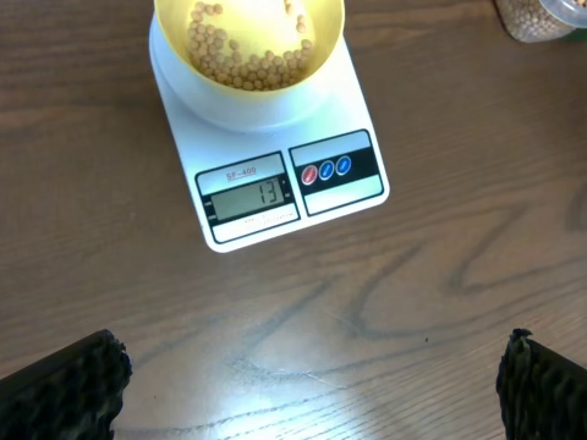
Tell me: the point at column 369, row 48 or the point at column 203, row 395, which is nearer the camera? the point at column 203, row 395
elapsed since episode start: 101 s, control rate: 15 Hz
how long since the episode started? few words 101 s
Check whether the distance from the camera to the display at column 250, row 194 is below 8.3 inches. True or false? false
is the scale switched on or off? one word On
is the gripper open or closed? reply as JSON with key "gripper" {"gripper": "open"}
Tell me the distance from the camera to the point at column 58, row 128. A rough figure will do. 12 inches
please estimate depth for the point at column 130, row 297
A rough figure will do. 12 inches
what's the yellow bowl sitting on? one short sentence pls The yellow bowl is on the white kitchen scale.
